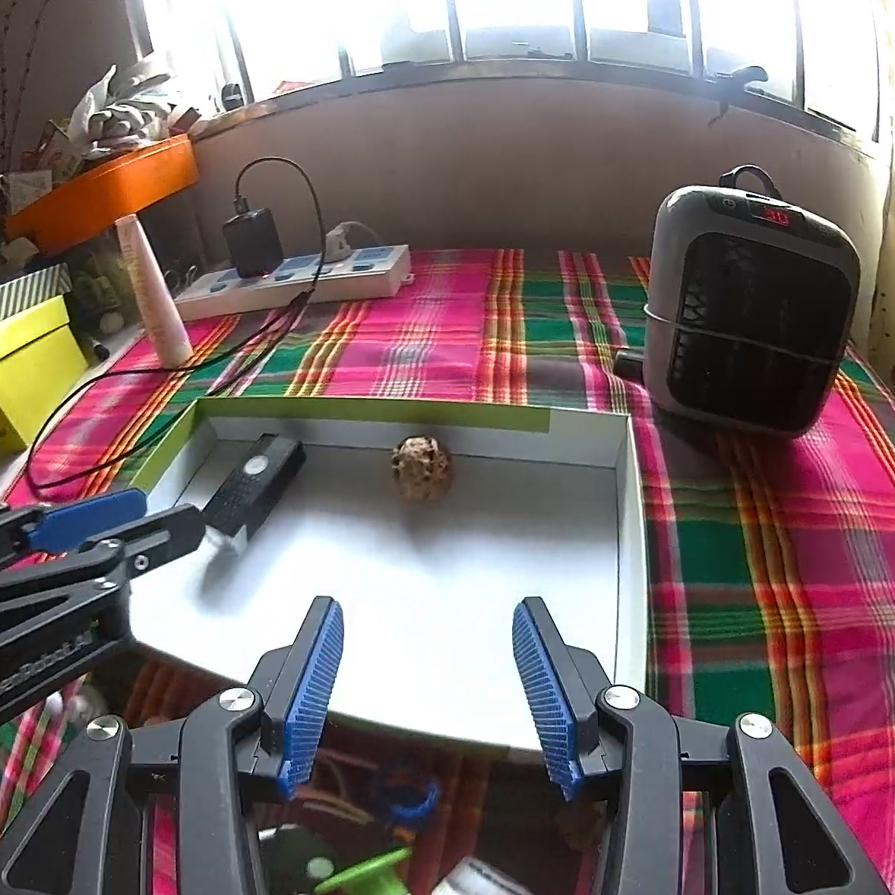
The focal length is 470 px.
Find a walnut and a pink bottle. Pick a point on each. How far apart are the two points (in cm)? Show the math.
Walnut: at (422, 466), depth ~ 20.4 cm
Pink bottle: at (155, 292), depth ~ 31.6 cm
Gap across the image ~ 27.0 cm
Depth gap = 31.6 - 20.4 = 11.2 cm
Distance = sqrt(gap across the image**2 + depth gap**2) = sqrt(27.0**2 + 11.2**2) = 29.2 cm
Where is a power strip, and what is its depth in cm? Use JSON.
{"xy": [306, 276], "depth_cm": 39.3}
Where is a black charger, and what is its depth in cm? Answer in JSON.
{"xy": [251, 241], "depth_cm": 39.1}
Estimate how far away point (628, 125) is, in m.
0.36
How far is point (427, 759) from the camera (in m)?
0.14
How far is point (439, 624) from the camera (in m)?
0.18
